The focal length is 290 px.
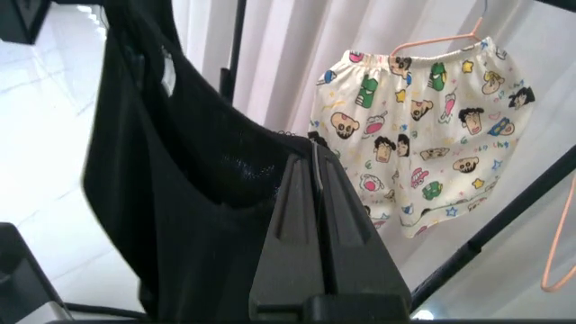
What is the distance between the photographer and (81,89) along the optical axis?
1787 mm

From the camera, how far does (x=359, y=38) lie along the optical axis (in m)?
1.154

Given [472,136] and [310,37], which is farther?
[310,37]

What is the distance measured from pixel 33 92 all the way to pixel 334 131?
1994 millimetres

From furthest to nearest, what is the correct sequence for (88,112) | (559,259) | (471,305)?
(88,112) → (471,305) → (559,259)

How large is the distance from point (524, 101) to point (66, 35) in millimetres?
2896

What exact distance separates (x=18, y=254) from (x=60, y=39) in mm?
2347

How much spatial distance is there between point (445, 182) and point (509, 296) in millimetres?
529

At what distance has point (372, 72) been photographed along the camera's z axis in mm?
493

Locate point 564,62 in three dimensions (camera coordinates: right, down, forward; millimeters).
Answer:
(785, -275, 798)

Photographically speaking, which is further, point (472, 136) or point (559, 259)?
point (559, 259)

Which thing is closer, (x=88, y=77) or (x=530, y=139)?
(x=530, y=139)

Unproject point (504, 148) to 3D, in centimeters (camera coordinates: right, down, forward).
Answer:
(45.0, -2.5, 58.5)

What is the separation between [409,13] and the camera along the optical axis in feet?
3.372

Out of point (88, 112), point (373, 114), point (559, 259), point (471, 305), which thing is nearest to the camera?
point (373, 114)

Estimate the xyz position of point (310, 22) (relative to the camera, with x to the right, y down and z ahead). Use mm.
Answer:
(112, -591, 1239)

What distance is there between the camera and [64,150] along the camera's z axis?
4.674 feet

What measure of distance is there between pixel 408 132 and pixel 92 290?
1.107 meters

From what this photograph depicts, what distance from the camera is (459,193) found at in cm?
64.3

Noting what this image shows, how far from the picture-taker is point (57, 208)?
1188mm

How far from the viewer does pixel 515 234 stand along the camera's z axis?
0.845 m

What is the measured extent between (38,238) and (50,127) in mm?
719

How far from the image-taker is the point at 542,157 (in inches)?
34.79
